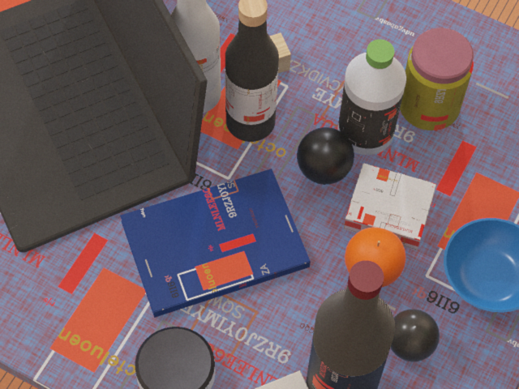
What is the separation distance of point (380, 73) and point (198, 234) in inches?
10.79

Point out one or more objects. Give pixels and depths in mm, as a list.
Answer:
- jar [436, 79]: 1384 mm
- box [390, 204]: 1403 mm

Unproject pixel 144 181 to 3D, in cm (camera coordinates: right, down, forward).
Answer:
(-13.3, -1.6, 143.1)

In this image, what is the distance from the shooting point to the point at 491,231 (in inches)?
55.17

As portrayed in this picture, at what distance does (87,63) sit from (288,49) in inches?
9.70

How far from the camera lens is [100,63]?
1506 millimetres

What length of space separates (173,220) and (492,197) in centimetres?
37.4

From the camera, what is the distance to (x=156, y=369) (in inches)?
51.19

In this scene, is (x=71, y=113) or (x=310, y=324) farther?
(x=71, y=113)

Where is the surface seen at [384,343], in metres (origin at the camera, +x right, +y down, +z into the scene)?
(0.117, 0.139, 1.148)

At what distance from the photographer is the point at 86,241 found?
55.39 inches

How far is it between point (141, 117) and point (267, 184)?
0.17 metres

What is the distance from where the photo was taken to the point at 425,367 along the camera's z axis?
134.4 cm

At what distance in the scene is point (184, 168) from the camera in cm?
143.0

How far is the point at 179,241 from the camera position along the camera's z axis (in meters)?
1.39

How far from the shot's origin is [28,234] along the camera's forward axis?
139.7 cm

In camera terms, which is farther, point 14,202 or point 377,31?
point 377,31
